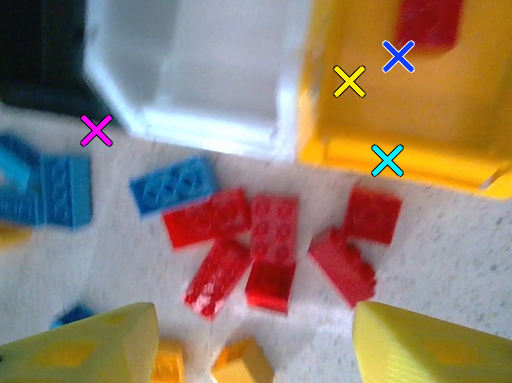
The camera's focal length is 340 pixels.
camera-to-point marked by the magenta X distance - 28.5 cm.
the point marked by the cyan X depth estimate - 19.4 cm.
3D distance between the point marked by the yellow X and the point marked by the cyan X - 6.3 cm.
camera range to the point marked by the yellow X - 22.3 cm.
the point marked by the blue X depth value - 21.4 cm.
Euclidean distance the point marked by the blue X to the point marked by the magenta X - 23.9 cm.
